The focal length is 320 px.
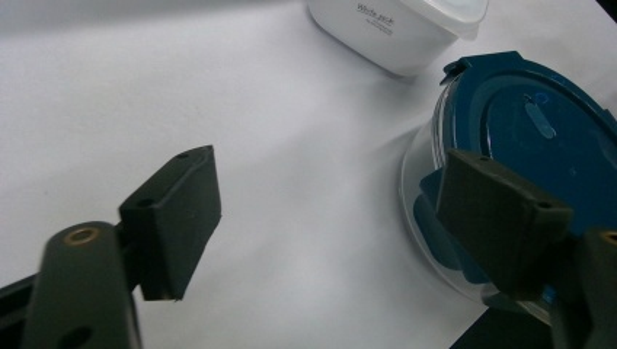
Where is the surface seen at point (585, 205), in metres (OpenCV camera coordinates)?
(0.133, 0.015, 0.151)

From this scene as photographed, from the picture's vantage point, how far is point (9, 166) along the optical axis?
0.137 meters

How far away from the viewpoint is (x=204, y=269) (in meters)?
0.147

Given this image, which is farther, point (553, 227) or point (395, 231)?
point (395, 231)

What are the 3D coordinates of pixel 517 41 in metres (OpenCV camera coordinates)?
(0.224, -0.143, 0.336)

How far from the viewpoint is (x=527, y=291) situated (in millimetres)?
77

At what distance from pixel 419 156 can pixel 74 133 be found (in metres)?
0.180

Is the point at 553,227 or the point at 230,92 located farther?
the point at 230,92

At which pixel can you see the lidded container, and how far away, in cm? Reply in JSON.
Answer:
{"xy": [524, 131], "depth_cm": 15.8}

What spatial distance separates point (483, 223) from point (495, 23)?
1.111 ft

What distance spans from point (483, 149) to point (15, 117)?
21.8 centimetres

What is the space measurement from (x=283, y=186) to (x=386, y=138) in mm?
86

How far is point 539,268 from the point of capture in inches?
2.93

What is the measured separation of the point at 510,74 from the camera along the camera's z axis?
178mm

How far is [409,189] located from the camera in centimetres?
18.8

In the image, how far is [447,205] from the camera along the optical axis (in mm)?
101

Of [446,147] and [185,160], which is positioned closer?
[185,160]

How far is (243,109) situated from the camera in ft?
0.617
